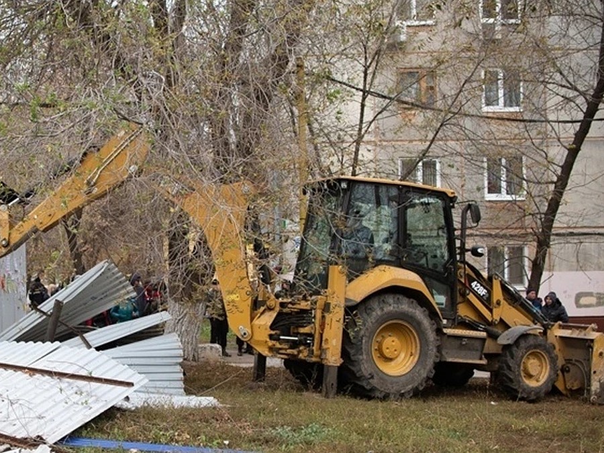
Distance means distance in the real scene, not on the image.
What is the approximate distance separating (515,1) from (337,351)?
6.92m

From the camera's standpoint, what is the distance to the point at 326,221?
11648 mm

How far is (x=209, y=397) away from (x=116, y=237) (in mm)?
4317

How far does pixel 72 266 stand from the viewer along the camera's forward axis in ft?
41.7

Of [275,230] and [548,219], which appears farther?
[548,219]

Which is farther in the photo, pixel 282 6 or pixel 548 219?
pixel 548 219

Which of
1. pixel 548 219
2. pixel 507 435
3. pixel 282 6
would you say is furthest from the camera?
pixel 548 219

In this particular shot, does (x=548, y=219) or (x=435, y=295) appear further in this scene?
(x=548, y=219)

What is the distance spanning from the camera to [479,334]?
12.6m

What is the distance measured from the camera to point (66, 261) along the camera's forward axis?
1177 cm

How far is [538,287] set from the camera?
1923 centimetres

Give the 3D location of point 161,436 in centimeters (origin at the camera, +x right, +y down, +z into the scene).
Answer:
(-116, 174, 814)

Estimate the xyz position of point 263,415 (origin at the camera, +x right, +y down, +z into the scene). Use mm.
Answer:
(-365, 1792, 9323)

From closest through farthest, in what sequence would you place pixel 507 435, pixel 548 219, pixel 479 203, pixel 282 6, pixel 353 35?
1. pixel 507 435
2. pixel 282 6
3. pixel 353 35
4. pixel 548 219
5. pixel 479 203

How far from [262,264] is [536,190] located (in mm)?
13212

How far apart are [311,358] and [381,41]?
6.52 metres

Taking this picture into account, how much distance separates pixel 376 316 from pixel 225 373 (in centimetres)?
357

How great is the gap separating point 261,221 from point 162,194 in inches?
43.4

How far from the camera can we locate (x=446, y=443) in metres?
8.55

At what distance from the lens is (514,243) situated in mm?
23123

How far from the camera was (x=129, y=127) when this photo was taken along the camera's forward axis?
32.1 ft

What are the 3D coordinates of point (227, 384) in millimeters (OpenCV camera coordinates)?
(-971, 2046, 12766)

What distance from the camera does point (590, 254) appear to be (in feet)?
83.4
